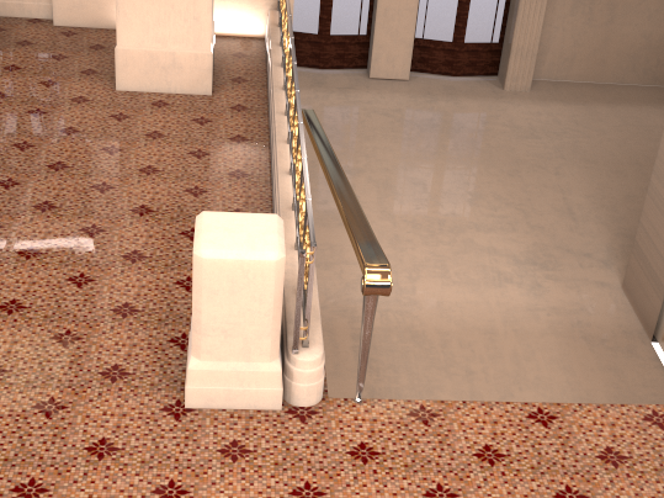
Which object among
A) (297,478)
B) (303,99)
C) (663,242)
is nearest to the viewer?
(297,478)

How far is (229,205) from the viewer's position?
6.65 metres

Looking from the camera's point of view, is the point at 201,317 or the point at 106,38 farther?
the point at 106,38

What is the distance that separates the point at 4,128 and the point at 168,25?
139cm

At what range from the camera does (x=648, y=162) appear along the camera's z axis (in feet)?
49.5

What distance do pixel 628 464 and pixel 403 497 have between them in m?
1.08

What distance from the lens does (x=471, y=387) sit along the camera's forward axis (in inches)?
402

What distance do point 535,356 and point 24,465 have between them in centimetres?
706

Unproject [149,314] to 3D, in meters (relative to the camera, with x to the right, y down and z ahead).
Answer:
(-0.93, 0.34, 5.56)

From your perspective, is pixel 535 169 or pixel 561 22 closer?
pixel 535 169

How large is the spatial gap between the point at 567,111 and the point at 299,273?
12.5 meters

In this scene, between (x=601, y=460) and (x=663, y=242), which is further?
(x=663, y=242)

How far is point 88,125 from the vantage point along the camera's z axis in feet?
24.6

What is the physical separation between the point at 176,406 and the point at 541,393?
5.98m

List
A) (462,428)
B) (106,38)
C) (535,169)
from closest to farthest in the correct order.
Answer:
(462,428), (106,38), (535,169)

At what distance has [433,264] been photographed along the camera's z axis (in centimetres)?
1217

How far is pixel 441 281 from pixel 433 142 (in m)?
3.69

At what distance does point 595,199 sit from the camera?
45.7 ft

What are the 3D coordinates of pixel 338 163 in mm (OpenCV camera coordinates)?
(39, -533, 6823)

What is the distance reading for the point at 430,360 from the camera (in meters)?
10.5

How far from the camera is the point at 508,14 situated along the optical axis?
666 inches

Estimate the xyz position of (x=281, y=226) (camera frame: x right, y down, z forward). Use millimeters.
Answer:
(-224, -100, 4838)

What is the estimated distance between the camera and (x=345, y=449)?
477 centimetres
